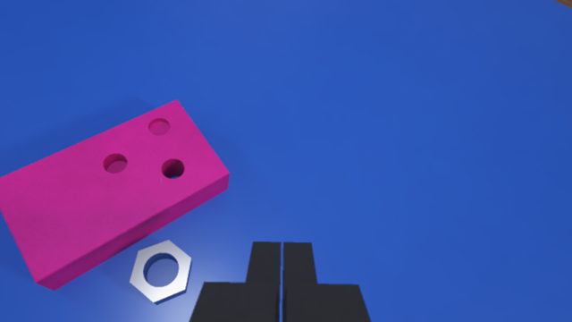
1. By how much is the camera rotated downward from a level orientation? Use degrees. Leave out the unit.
61
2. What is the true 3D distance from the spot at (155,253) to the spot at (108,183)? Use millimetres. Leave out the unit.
42
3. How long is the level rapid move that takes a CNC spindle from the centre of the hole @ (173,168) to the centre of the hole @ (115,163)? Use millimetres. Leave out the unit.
29
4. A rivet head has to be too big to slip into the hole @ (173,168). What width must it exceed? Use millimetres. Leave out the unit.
12
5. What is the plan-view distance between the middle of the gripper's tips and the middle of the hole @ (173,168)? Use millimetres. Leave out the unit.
73
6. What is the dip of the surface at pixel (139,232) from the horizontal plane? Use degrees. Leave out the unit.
90
